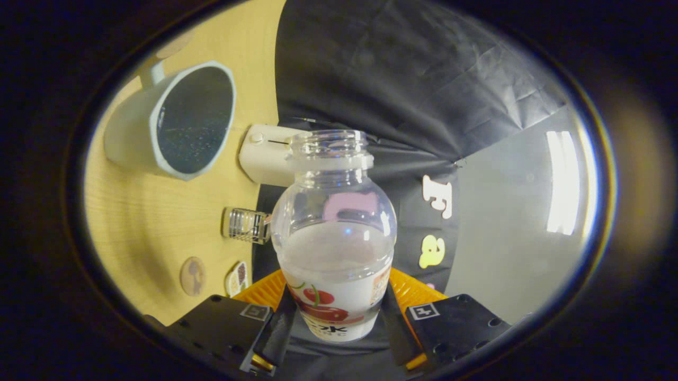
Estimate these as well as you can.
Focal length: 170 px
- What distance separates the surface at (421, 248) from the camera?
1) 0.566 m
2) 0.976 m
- 2)
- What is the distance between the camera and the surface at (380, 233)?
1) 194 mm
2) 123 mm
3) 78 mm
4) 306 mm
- 3)
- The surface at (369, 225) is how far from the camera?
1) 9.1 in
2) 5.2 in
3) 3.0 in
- 3)
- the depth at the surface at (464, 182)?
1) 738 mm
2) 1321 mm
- 2)
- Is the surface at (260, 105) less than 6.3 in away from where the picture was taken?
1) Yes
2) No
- 2)
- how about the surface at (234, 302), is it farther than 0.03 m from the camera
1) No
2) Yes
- 2)
